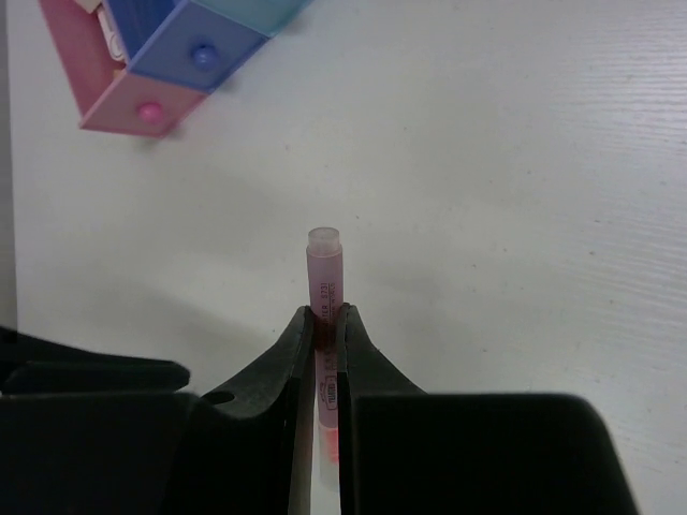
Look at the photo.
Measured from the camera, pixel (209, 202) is 37.4 cm away.
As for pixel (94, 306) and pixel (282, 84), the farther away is pixel (94, 306).
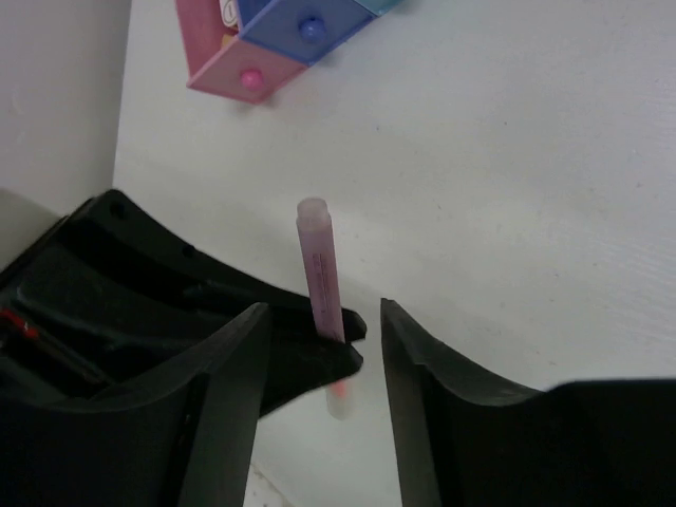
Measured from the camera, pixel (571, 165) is 23.7 cm away.
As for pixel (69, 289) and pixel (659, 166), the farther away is pixel (659, 166).
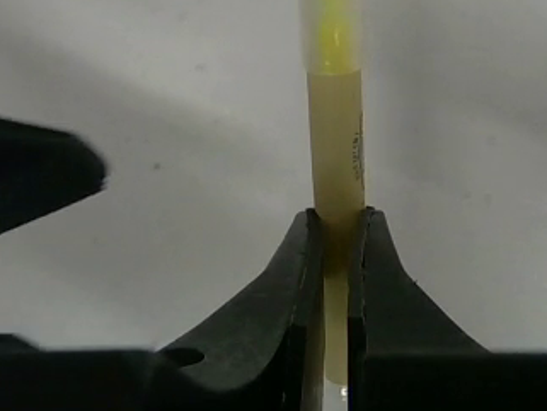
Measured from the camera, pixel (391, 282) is 10.0 cm away.
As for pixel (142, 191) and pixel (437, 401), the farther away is pixel (142, 191).
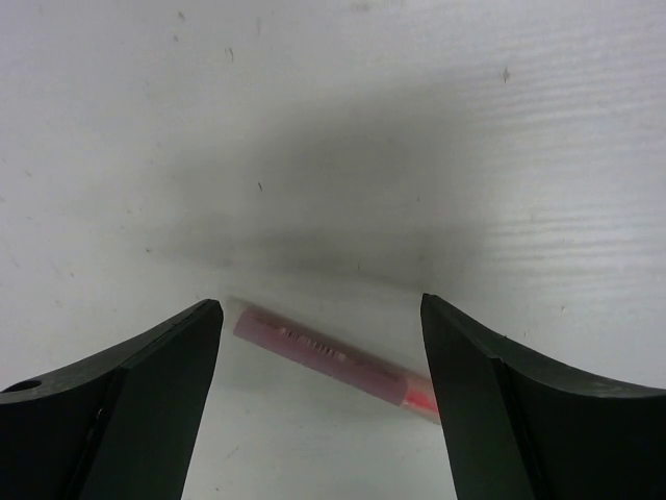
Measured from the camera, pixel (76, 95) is 14.8 cm away.
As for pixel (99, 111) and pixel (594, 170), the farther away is pixel (99, 111).
